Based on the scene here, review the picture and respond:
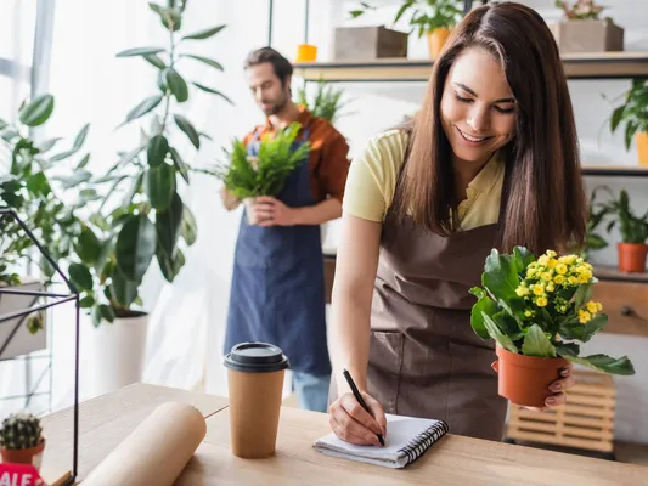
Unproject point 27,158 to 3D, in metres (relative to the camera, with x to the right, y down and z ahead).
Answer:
(-0.93, -0.26, 2.24)

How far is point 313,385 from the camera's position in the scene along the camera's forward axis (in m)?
3.00

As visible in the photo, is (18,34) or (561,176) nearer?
(561,176)

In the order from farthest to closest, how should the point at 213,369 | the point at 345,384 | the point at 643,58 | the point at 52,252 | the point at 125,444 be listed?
1. the point at 213,369
2. the point at 643,58
3. the point at 52,252
4. the point at 345,384
5. the point at 125,444

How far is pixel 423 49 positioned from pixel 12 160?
84.8 inches

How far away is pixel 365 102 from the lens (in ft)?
12.1

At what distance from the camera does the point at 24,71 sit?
100 inches

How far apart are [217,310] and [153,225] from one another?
46.2 inches

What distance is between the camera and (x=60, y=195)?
9.21 feet

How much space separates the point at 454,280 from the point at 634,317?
172cm

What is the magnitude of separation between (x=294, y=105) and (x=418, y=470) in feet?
7.24

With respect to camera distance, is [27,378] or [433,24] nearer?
[27,378]

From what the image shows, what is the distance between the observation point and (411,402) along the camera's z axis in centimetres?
152

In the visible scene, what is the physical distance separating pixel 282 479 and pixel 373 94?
2.97 metres

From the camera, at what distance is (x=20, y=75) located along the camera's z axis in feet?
8.25

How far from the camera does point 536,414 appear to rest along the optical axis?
3.10 metres

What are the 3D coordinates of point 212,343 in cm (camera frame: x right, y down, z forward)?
(-57, 51, 363)

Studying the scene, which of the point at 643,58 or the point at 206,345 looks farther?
the point at 206,345

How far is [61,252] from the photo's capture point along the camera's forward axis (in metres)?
2.47

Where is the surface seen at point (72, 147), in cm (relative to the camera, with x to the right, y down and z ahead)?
(-89, -34, 253)

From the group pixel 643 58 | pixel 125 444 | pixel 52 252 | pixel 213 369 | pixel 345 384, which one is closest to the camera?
pixel 125 444

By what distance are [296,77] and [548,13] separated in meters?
1.31

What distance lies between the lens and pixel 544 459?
104 centimetres
